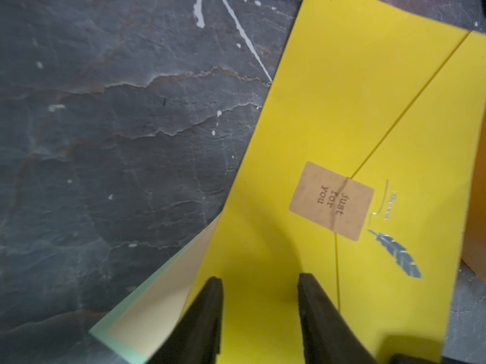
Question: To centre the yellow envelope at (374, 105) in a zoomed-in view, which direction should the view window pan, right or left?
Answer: Right

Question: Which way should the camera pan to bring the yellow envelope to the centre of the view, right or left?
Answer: Right

